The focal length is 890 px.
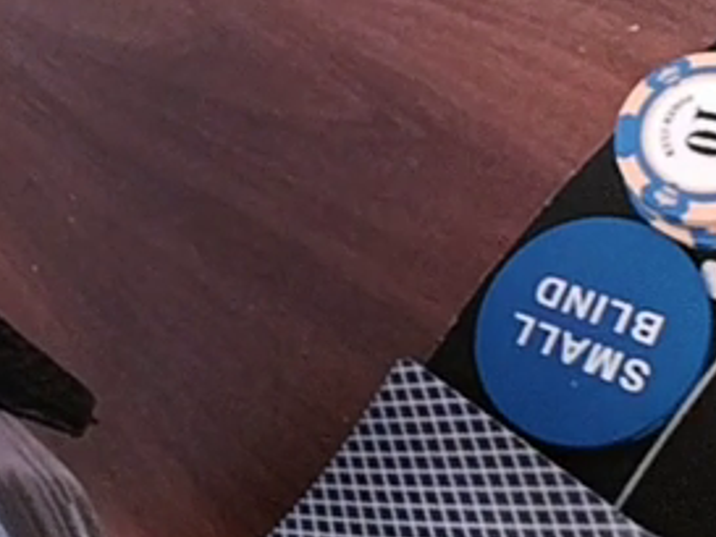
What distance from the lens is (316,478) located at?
19.3cm

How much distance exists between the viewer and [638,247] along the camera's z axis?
0.174 m

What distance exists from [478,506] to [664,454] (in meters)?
0.037

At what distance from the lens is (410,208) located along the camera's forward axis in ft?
0.696

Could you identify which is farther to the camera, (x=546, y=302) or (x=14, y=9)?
(x=14, y=9)

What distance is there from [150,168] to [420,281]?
10.4cm

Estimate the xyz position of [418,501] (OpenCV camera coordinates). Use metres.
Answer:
(0.012, 0.046, 0.173)

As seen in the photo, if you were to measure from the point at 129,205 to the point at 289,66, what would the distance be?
63mm

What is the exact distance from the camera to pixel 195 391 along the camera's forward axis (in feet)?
0.720

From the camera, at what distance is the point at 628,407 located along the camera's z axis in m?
0.161

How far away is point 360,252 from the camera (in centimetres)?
21.4

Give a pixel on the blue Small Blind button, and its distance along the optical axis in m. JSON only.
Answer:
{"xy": [594, 331], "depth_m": 0.171}

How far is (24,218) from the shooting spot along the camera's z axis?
28.5cm

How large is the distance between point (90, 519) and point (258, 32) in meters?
0.186

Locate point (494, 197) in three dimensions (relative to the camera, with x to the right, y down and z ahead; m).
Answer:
(0.031, -0.016, 0.203)

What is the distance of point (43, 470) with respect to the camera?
113 mm

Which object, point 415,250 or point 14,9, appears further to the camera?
point 14,9

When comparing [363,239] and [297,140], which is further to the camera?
[297,140]
